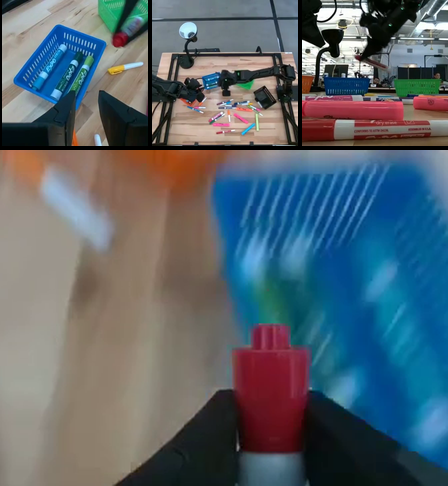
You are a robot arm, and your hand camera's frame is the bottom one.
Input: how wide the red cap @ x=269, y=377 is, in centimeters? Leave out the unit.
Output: 1.7
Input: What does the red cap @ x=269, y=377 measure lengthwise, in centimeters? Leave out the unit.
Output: 2.8
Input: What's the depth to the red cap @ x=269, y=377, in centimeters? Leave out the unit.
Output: 9.5
